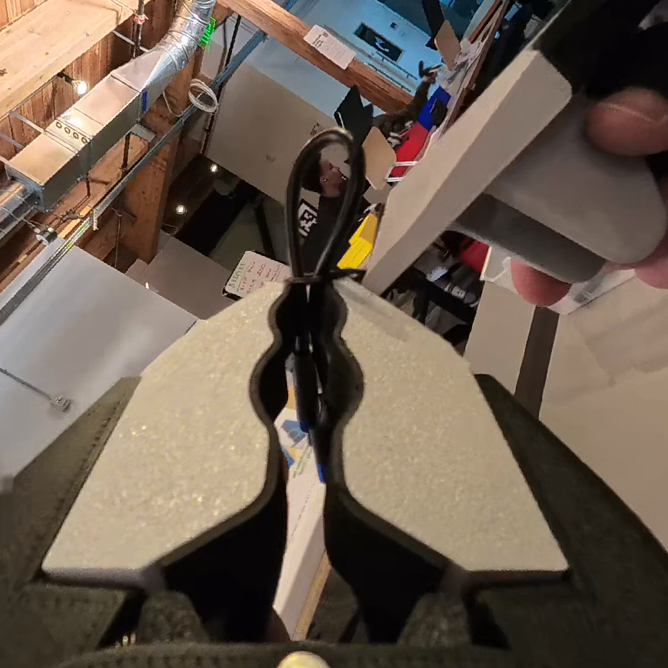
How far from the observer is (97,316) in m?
4.67

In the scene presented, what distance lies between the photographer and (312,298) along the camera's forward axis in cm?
12.5

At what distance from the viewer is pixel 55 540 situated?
0.213ft

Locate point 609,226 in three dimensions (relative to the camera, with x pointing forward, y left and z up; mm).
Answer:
(131, -67, 26)

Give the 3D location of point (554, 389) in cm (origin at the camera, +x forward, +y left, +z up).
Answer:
(52.5, -21.6, -5.5)

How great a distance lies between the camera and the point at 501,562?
0.07 m

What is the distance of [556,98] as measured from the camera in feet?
0.39

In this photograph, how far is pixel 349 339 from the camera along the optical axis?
0.337ft

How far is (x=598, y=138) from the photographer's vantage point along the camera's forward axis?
5.11 inches

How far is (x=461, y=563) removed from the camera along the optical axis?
6.5 cm

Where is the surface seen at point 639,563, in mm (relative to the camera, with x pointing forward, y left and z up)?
(66, -37, -28)

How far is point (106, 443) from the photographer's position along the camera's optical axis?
0.257ft
